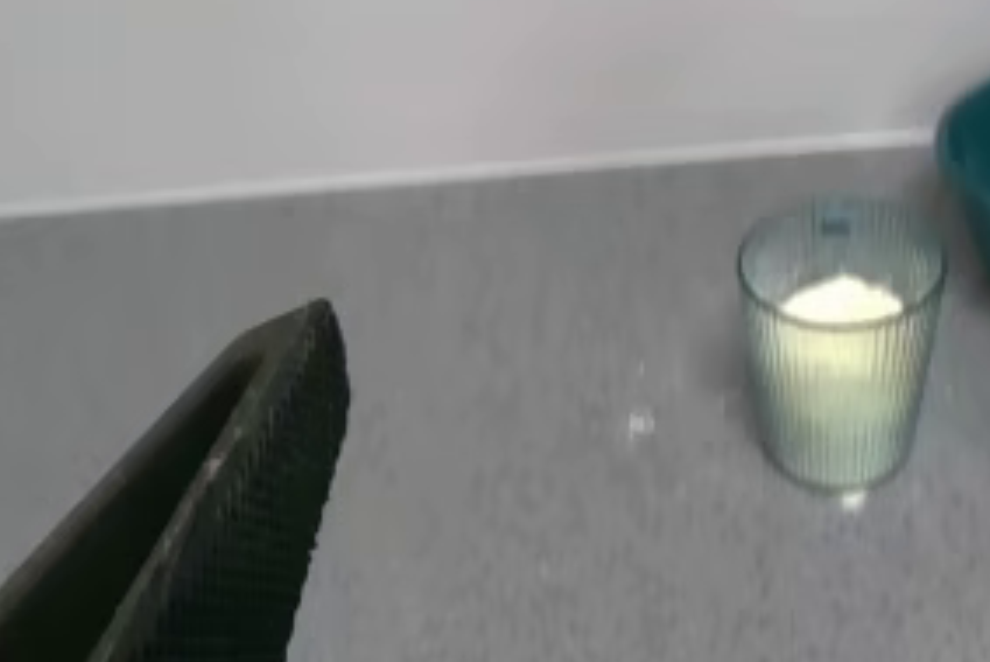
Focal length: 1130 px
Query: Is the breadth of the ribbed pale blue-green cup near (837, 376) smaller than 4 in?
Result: yes
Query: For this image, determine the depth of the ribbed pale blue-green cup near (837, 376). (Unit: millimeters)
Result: roughly 458 mm
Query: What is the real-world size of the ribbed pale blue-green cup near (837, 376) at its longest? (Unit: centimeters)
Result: roughly 12.8 cm
